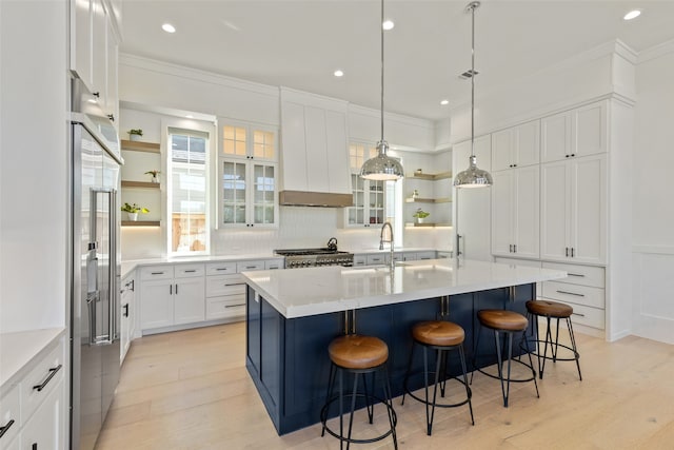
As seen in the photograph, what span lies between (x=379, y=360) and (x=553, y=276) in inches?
75.4

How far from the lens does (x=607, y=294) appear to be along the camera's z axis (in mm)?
3643

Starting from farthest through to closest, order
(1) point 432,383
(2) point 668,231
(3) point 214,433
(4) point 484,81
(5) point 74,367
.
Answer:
(4) point 484,81, (2) point 668,231, (1) point 432,383, (3) point 214,433, (5) point 74,367

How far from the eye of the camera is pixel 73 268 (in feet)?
4.95

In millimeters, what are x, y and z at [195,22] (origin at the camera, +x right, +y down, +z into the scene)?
(-1420, -2027, 3221)

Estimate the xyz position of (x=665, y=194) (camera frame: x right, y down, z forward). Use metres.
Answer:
(3.68, -0.34, 3.60)

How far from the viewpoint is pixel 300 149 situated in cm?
489

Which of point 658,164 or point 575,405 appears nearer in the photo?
point 575,405

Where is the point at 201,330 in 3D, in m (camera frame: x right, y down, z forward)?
(-1.69, 1.31, 4.01)

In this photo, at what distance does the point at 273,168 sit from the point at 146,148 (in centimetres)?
165

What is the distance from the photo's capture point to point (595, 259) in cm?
371

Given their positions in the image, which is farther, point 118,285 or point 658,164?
point 658,164

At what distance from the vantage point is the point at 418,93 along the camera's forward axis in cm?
501

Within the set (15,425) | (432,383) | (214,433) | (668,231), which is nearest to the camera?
(15,425)

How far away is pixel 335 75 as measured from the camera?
4363 mm

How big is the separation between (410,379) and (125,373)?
2476 mm

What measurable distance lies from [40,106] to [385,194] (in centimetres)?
498

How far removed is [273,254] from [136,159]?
2193 millimetres

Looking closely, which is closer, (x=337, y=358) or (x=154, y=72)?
(x=337, y=358)

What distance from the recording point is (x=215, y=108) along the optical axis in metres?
4.40

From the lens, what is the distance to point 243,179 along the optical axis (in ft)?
15.2

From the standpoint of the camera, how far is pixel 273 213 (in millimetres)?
4859

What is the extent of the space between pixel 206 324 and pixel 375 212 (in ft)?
10.7
